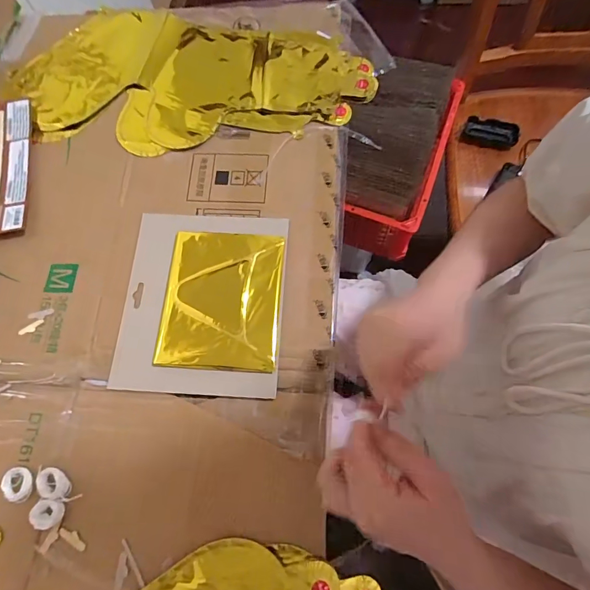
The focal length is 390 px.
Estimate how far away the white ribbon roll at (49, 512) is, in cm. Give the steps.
Endpoints: (28, 514), (64, 514)
Real size ≈ 3.1 cm
Apparent size = 64 − 28 = 36 px
Distance from the camera = focal length × real size ÷ apparent size = 390 × 3.1 ÷ 36 = 33.6 cm
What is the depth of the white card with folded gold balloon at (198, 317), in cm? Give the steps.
Endpoints: (198, 215), (198, 396)
Real size ≈ 18.4 cm
Apparent size = 396 − 215 = 181 px
Distance from the camera = focal length × real size ÷ apparent size = 390 × 18.4 ÷ 181 = 39.6 cm
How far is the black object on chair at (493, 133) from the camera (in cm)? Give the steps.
Endpoints: (461, 129), (519, 138)
Real size ≈ 12.5 cm
Apparent size = √((519 − 461)² + (138 − 129)²) = 59 px
Distance from the camera = focal length × real size ÷ apparent size = 390 × 12.5 ÷ 59 = 82.6 cm
